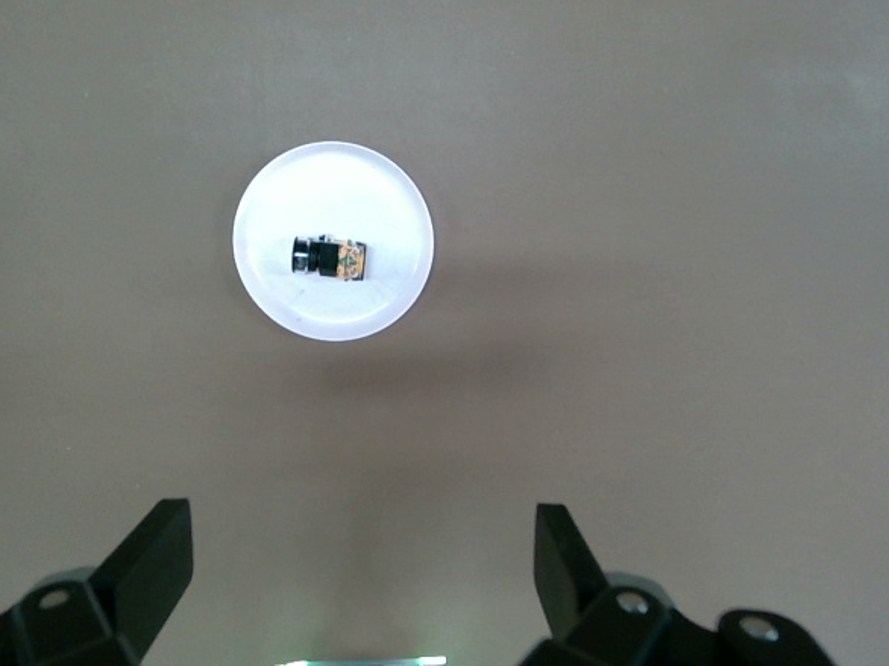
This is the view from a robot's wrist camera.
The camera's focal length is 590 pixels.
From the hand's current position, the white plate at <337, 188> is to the left.
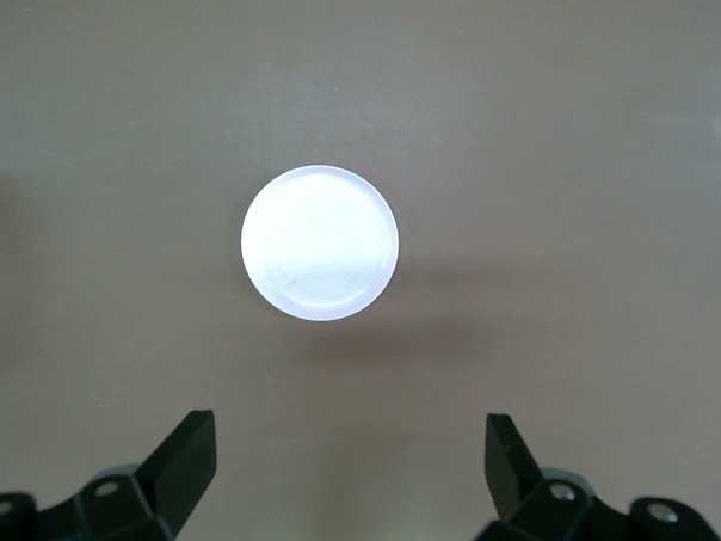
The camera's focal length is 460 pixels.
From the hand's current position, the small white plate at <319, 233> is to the left.
